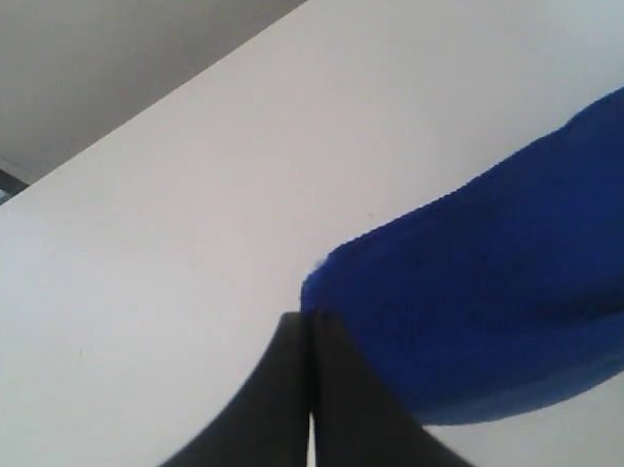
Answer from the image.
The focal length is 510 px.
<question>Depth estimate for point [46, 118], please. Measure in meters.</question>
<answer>~1.001 m</answer>
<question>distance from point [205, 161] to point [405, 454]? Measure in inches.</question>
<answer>~23.9 in</answer>
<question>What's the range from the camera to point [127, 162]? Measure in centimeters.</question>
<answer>~68.9 cm</answer>
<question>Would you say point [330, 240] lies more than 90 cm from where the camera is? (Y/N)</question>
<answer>N</answer>
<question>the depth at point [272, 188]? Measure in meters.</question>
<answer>~0.590 m</answer>
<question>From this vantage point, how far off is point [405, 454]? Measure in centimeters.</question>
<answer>~6.6 cm</answer>
